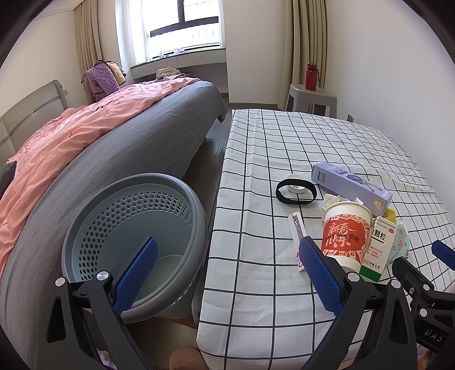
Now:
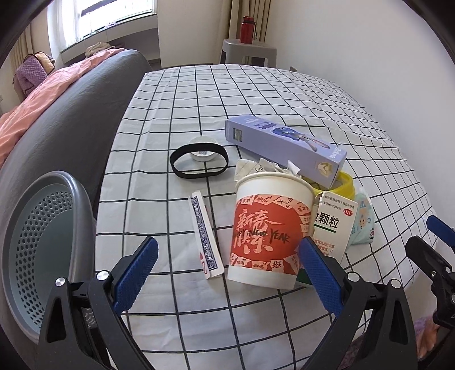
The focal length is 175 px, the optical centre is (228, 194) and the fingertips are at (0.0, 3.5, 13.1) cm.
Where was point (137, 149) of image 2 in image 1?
[245, 174]
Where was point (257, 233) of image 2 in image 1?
[342, 235]
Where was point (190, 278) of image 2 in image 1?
[287, 270]
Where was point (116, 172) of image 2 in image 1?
[230, 188]
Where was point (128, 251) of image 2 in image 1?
[244, 245]
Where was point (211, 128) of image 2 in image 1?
[298, 169]
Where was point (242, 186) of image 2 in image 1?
[331, 210]
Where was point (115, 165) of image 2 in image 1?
[228, 183]
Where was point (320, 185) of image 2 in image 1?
[375, 215]
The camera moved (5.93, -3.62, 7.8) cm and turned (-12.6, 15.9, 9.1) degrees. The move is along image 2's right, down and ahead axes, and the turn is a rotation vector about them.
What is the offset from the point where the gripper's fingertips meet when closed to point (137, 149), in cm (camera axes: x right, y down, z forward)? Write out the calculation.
In image 1: (245, 174)
Lens distortion: too large to triangulate
Estimated depth ≈ 20.9 cm
Right of the camera ≈ -12.4 cm
Down from the camera ≈ -6.1 cm
Offset = (right, down, depth) - fingertips = (-12.4, -6.1, 20.9) - (0.0, 3.5, 13.1) = (-12.4, -9.6, 7.8) cm
Between the fingers? no
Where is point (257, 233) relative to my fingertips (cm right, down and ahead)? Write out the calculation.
In image 1: (342, 235)
Lens distortion: too large to triangulate
Estimated depth ≈ 11.4 cm
Right of the camera = (x - centre x) × depth / focal length = (257 - 228) × 11.4 / 175 = 1.9 cm
Down from the camera = (y - centre y) × depth / focal length = (233 - 194) × 11.4 / 175 = 2.5 cm
Offset = (right, down, depth) - fingertips = (1.9, 2.5, 11.4) - (0.0, 3.5, 13.1) = (1.9, -1.0, -1.7) cm
Between the fingers? maybe
